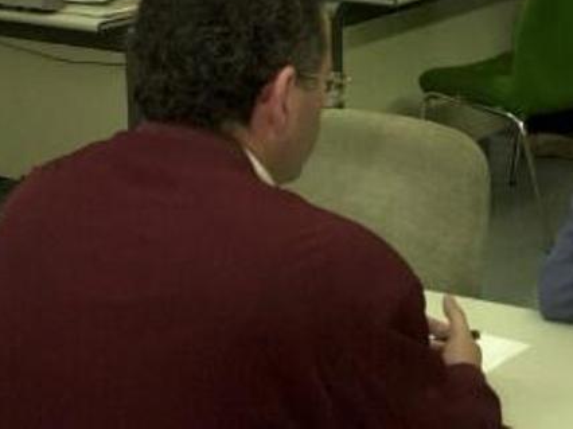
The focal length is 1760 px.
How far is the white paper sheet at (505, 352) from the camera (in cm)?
235.7
